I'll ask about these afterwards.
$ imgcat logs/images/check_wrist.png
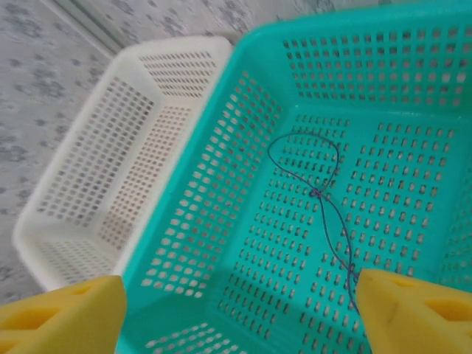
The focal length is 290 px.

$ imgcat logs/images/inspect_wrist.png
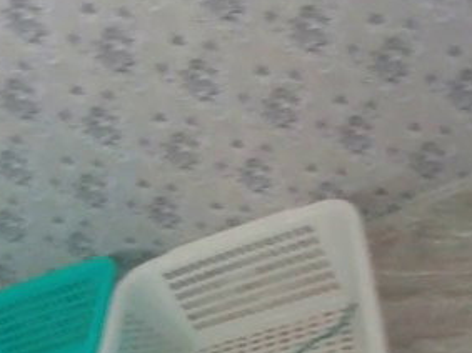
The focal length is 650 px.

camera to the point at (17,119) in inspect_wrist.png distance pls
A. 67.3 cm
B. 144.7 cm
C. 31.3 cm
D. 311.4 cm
A
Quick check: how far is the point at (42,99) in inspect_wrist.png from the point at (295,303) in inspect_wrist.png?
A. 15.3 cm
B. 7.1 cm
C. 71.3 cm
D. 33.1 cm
D
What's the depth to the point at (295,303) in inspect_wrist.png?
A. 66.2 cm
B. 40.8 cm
A
